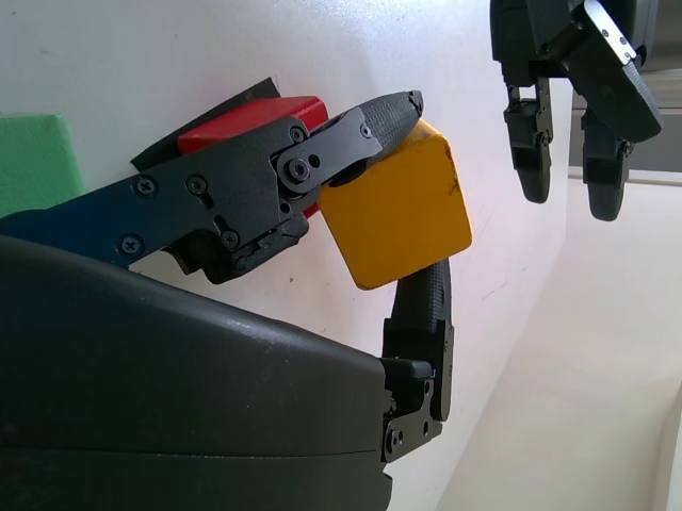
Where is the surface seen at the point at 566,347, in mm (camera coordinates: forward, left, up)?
(952, -495, -208)

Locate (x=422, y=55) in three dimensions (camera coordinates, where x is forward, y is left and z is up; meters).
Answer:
(0.325, -0.057, 0.157)

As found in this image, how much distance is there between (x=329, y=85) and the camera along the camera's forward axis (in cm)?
25.3

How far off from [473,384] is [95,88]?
1.889 feet

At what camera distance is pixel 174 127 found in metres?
0.181

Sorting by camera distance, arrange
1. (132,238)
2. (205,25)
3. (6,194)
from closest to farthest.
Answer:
1. (132,238)
2. (6,194)
3. (205,25)

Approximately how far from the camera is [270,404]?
2.69 inches

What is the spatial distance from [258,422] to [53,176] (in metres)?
0.088

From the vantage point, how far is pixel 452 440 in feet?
1.887

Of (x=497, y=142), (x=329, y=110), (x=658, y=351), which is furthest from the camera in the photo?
(x=658, y=351)

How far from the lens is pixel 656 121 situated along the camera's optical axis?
8.11 inches

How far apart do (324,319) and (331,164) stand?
208mm

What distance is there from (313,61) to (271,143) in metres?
0.172

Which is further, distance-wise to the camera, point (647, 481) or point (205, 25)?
point (647, 481)

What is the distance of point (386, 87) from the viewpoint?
297mm

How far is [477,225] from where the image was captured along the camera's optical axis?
48.8 centimetres

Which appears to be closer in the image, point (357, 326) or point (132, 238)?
point (132, 238)

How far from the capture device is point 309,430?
0.075 meters

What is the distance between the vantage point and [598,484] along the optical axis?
74.5cm

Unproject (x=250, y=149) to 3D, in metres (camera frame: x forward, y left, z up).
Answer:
(0.087, 0.021, 0.022)

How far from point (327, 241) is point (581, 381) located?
841 mm

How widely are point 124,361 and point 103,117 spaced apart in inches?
5.56

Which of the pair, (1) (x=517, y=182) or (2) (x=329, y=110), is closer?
(2) (x=329, y=110)
